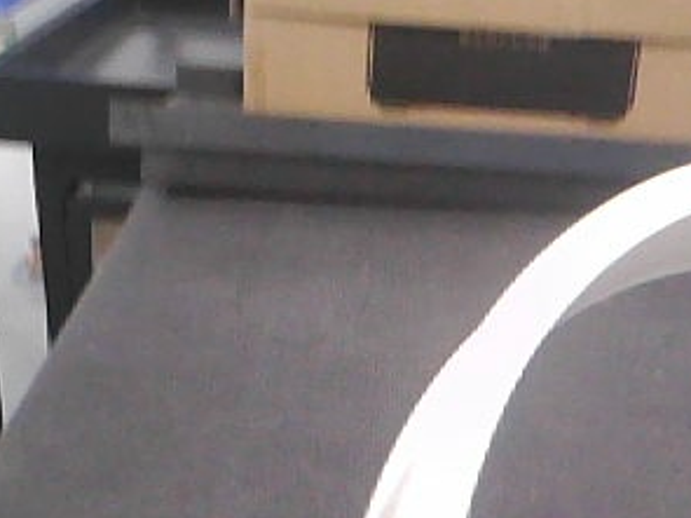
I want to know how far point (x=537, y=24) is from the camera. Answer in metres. 1.036 metres.
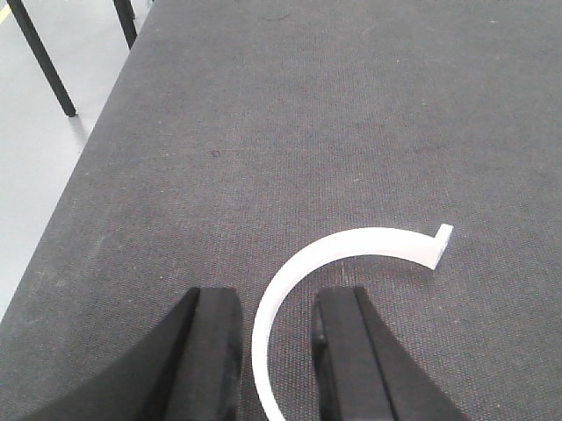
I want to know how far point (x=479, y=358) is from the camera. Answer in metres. 0.268 metres.
